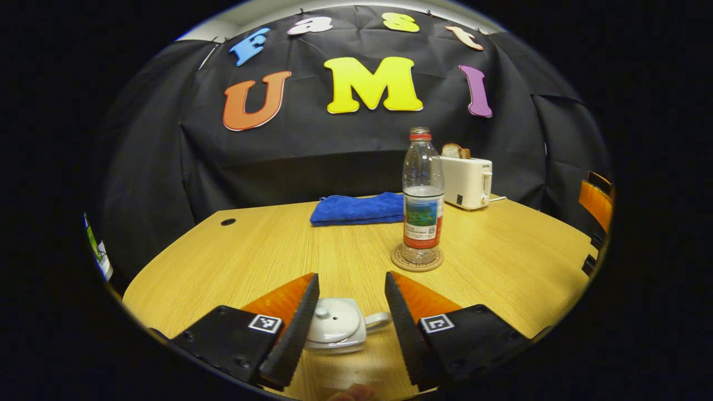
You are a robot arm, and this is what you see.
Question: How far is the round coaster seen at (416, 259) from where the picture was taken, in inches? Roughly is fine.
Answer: Approximately 9 inches.

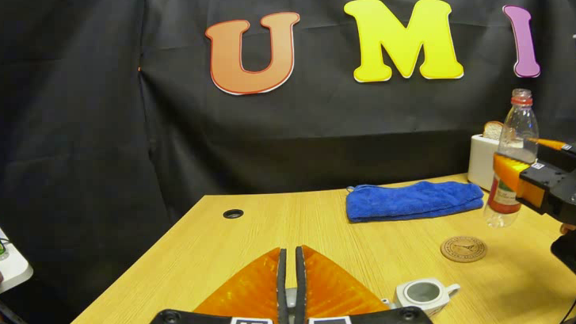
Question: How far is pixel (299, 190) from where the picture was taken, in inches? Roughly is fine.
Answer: Approximately 30 inches.

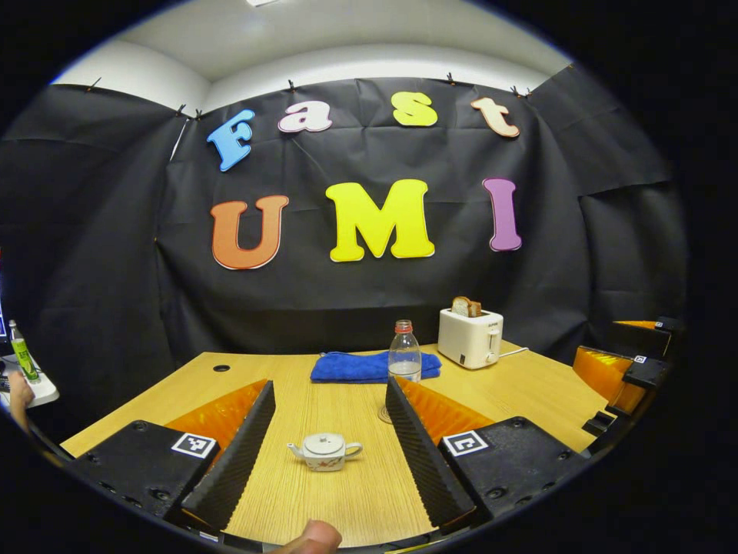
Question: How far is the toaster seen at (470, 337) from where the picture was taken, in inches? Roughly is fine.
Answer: Approximately 22 inches.

